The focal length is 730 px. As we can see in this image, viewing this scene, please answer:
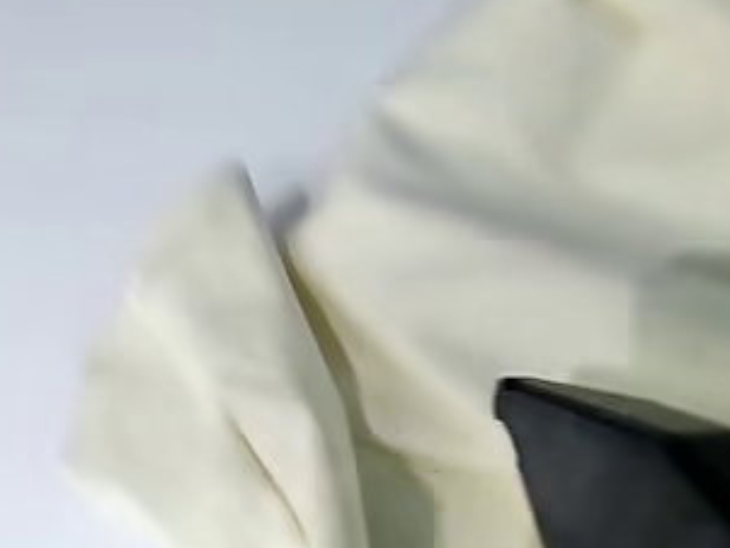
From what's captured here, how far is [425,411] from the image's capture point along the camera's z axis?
184 mm

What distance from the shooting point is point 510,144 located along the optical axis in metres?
0.22

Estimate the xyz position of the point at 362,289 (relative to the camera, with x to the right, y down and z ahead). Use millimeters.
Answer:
(-1, 4, 205)

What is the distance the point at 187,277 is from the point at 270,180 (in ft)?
0.17

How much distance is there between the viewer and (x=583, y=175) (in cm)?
20.9

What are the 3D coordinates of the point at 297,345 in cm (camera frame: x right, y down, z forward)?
(-1.8, 1.9, 19.3)

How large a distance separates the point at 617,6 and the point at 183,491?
178 millimetres

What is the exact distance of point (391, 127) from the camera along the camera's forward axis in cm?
23.5

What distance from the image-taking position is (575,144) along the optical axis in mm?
213

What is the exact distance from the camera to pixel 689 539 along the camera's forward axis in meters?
0.07

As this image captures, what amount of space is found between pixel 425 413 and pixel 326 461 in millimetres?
28

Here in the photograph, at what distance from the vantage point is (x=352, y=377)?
19.5cm

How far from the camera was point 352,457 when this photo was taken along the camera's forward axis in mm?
178

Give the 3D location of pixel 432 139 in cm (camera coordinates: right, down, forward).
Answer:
(1.9, -3.8, 22.8)

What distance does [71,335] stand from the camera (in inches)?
9.63
